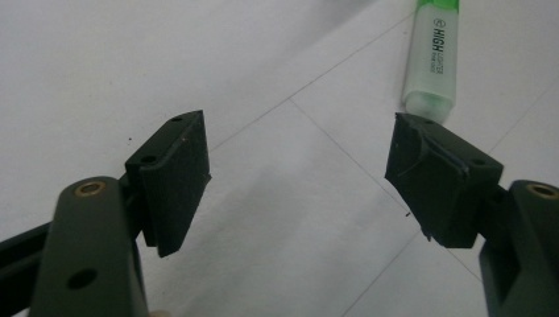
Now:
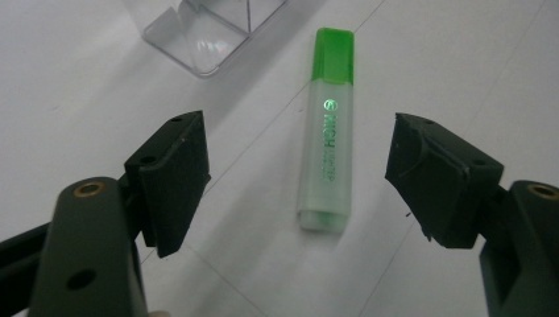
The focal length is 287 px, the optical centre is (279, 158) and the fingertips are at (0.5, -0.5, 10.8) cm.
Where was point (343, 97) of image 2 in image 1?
[451, 20]
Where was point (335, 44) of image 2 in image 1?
out of view
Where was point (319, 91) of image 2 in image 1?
[428, 14]
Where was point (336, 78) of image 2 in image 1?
[446, 4]
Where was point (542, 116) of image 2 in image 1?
out of view
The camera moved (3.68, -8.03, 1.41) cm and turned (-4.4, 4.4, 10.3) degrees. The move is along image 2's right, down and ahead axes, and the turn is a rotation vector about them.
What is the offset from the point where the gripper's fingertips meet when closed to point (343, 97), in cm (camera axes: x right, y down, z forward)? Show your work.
Same point in image 1: (451, 20)
Lens distortion: small
Corrected for the turn = (451, 20) rotated by (4.4, -4.4, -10.3) degrees = (400, -29)
Shift in y = -29 - 97 = -126 px
Pixels from centre = -29 - 158 = -187 px
Depth = (focal length · move down - pixels from centre · move ahead) / shift = (287 · (-8.03) - (-187) · 1.41) / (-126) = (-2304.61 - (-263.67)) / (-126) = -2040.94 / (-126) = 16.2 cm
Right of the camera = (x - centre x) · depth / focal length = (343 - 279) · 16.2 / 287 = 3.6 cm
Down from the camera = (y - centre y) · depth / focal length = (97 - 158) · 16.2 / 287 = -3.4 cm
From the fingertips = (right, down, depth) - fingertips = (3.6, -3.4, 16.2) - (0.5, -0.5, 10.8) = (3.1, -2.9, 5.4) cm
Between the fingers? no
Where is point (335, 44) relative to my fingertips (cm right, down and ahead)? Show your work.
Same point in image 1: out of view, so can't triangulate
Estimated depth ≈ 16.8 cm
Right of the camera = (x - centre x) · depth / focal length = (335 - 279) · 16.8 / 287 = 3.3 cm
Down from the camera = (y - centre y) · depth / focal length = (44 - 158) · 16.8 / 287 = -6.7 cm
From the fingertips = (right, down, depth) - fingertips = (3.3, -6.7, 16.8) - (0.5, -0.5, 10.8) = (2.8, -6.2, 6.0) cm
Between the fingers? no
